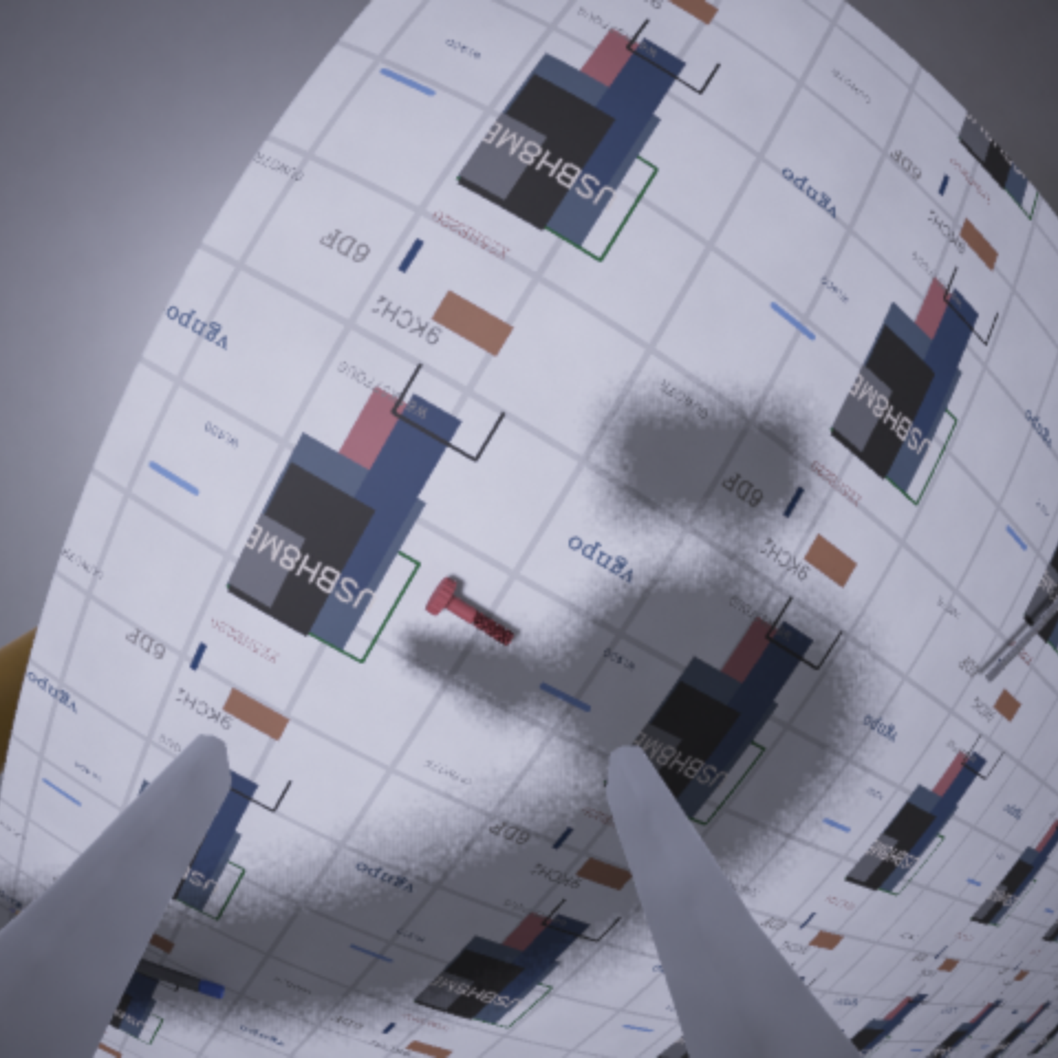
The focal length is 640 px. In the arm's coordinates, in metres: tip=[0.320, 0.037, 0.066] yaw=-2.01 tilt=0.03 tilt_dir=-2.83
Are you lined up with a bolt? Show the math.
Bolt: pixel (466, 611)
Where the gripper would land: (430, 614)
Gap right in the picture ≈ 0.012 m
Gap up in the picture ≈ 0.005 m
Picture right, in the arm's axes = (cos(yaw), sin(yaw)) = (cos(-2.01), sin(-2.01)) = (-0.425, -0.905)
Picture up, in the arm's axes = (-sin(yaw), cos(yaw)) = (0.905, -0.425)
Move = gap right * picture right + gap up * picture up = 0.012 * (-0.425, -0.905) + 0.005 * (0.905, -0.425) = (-0.001, -0.013) m
Target = tip + move = (0.320, 0.037) + (-0.001, -0.013) = (0.319, 0.024) m
Length of the move = sqrt((-0.001)^2 + (-0.013)^2) = 0.013 m
Lined up (within 0.02 m)? 0.013 < 0.02, so yes
